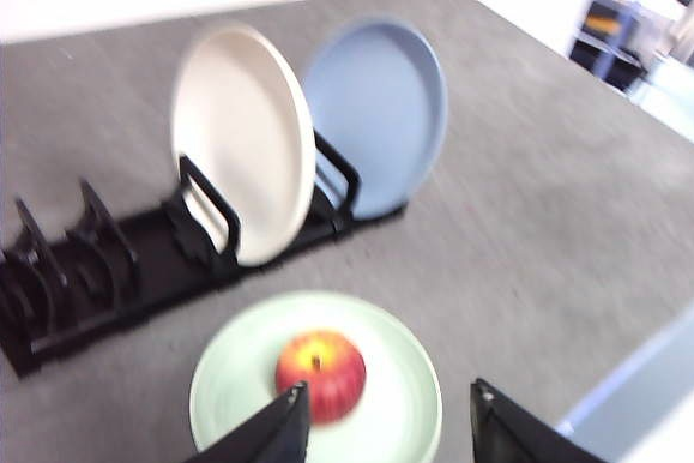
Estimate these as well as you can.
**Question:** Camera's-eye view: which sideways move, right or left, would carry the gripper clear of the apple?
**Answer:** right

**Question:** In a left-right flipped copy of this image, is the apple to the right or left of the gripper?
**Answer:** right

